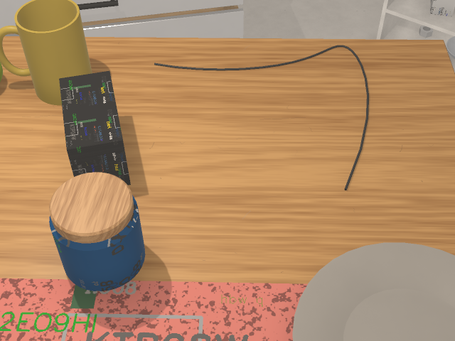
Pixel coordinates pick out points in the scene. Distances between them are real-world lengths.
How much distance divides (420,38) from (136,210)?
5.538 feet

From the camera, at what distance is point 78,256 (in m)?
0.607

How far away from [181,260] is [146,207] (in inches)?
3.33

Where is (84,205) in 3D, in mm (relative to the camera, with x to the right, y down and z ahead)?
(-134, 33, 609)

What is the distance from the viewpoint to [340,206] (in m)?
0.733

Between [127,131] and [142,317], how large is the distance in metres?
0.269

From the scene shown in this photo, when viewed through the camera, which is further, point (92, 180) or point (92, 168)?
point (92, 168)

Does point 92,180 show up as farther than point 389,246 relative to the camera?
No

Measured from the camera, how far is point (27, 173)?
768mm

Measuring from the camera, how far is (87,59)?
2.754 feet

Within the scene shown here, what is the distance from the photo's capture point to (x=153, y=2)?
1309mm

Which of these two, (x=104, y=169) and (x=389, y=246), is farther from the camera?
(x=104, y=169)

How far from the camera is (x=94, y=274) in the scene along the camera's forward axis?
62.8cm

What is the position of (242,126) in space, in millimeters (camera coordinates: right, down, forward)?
(19, -56, 821)

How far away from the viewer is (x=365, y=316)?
632 mm

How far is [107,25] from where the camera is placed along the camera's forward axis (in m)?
1.326

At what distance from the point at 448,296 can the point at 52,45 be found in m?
0.531
